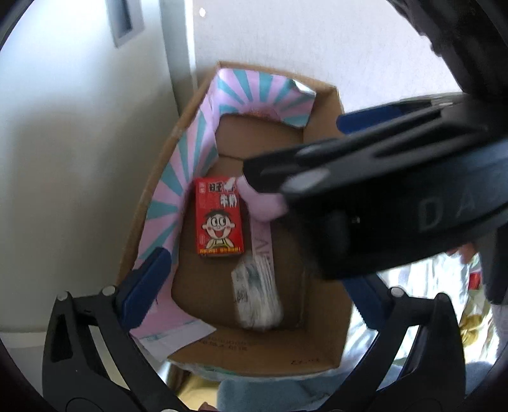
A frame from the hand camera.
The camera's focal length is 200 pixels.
[request] How much jaw opening does the red milk carton near column 219, row 236 require? In mm, please.
[reply] approximately 51 mm
[request] Estimate the distance from the camera to the red milk carton near column 219, row 236. In mm, please.
[reply] approximately 211 mm
